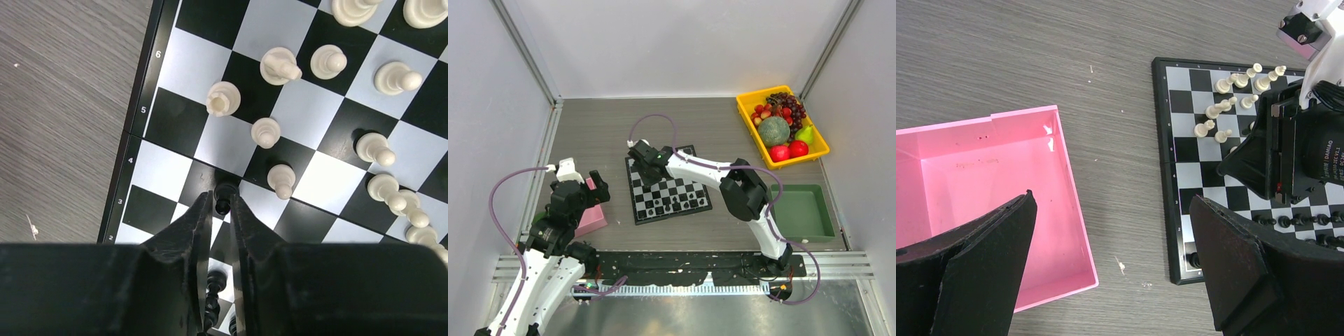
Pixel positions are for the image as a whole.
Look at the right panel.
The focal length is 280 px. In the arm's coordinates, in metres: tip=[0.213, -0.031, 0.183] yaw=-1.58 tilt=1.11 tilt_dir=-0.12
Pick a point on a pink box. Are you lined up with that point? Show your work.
Pink box: at (980, 203)
Where the gripper would land if lowered straight down: (1083, 217)
Error right in the picture ≈ -0.110 m
Error up in the picture ≈ 0.015 m
Picture right, in the arm's axes = (cos(yaw), sin(yaw)) = (cos(-1.58), sin(-1.58)) = (-0.009, -1.000)
Picture up, in the arm's axes = (-sin(yaw), cos(yaw)) = (1.000, -0.009)
Move = error right · picture right + error up · picture up = -0.110 · (-0.009, -1.000) + 0.015 · (1.000, -0.009) = (0.016, 0.110) m
New position = tip + move = (0.213, -0.031) + (0.016, 0.110) = (0.229, 0.079) m
Distance to move = √(0.016² + 0.110²) = 0.111 m
Lined up (within 0.02 m)? 0.111 ≥ 0.02, so no
